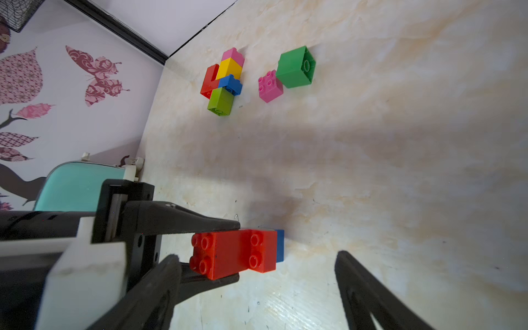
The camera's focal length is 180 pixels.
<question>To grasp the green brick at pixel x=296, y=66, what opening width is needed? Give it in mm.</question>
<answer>56 millimetres</answer>
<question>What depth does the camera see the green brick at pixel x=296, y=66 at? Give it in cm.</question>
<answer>23.4 centimetres</answer>
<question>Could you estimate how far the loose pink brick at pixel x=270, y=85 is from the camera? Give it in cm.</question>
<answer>26.9 centimetres</answer>
